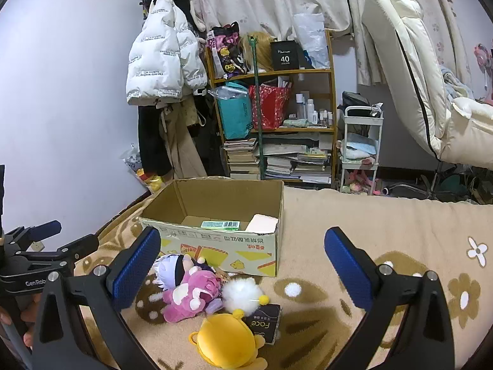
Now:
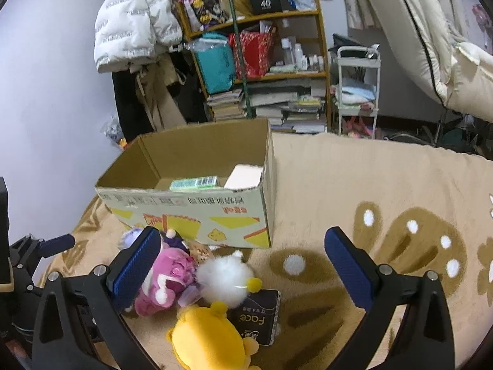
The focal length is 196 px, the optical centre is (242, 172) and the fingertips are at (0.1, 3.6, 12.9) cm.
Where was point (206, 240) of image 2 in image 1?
[227, 268]
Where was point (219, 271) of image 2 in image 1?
[239, 289]
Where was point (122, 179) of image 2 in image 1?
[156, 212]
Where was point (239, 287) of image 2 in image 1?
[253, 300]
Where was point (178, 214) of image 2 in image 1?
[211, 247]
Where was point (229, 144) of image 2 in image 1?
[251, 197]
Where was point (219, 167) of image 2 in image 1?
[240, 214]
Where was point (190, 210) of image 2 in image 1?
[223, 245]
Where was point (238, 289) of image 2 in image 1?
[252, 302]
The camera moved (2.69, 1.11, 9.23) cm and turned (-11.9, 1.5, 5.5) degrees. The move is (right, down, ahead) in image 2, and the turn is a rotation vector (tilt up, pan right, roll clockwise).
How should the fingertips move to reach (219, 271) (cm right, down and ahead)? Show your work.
In image 1: (239, 289)
Lens distortion: too large to triangulate
Estimated depth ≈ 18.3 cm
Right of the camera ≈ -2.4 cm
Down from the camera ≈ 10.3 cm
From the fingertips = (right, down, depth) - fingertips = (-2.4, 10.3, 18.3) - (0.1, 3.6, 12.9) = (-2.5, 6.7, 5.4) cm
Would the fingertips close on that exact spot? no
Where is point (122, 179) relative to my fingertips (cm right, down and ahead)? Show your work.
In image 1: (156, 212)
Lens distortion: too large to triangulate
Estimated depth ≈ 28.4 cm
Right of the camera ≈ -20.3 cm
Down from the camera ≈ 1.2 cm
From the fingertips = (right, down, depth) - fingertips = (-20.3, 1.2, 28.4) - (0.1, 3.6, 12.9) = (-20.4, -2.4, 15.5) cm
Would the fingertips close on that exact spot? no
